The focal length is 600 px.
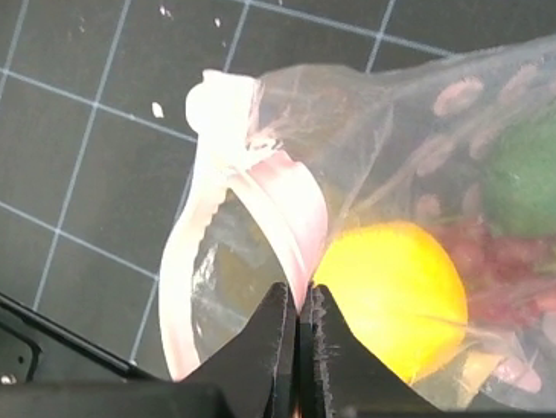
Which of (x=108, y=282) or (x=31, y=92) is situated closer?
(x=108, y=282)

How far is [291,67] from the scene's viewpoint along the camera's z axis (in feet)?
1.382

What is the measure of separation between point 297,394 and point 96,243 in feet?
1.412

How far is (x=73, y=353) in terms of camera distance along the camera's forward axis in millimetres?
486

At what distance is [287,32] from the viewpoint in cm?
42.4

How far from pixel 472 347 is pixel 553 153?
4.95 inches

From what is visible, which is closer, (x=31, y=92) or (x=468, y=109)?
(x=468, y=109)

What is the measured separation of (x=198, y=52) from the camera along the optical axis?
0.452 metres

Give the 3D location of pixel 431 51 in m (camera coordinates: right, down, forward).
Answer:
(0.100, -0.102, 0.383)

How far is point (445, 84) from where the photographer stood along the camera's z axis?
37.7cm

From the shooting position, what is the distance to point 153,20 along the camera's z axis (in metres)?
0.470

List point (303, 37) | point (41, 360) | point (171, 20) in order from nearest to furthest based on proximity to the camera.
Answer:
1. point (303, 37)
2. point (171, 20)
3. point (41, 360)

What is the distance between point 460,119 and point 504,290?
4.30 inches

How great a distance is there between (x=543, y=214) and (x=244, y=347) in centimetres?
29.9

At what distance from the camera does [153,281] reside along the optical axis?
18.17 inches

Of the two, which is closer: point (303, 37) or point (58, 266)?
point (303, 37)

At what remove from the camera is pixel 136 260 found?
0.469m

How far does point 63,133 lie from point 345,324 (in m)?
0.441

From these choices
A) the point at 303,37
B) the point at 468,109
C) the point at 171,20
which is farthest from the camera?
the point at 171,20

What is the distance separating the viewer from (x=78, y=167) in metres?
0.494

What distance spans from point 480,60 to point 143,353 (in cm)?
32.2

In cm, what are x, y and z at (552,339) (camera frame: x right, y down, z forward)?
(16.1, 7.7, 34.0)

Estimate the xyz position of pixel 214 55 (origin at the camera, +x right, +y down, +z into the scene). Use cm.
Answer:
(-4.7, -11.3, 44.7)
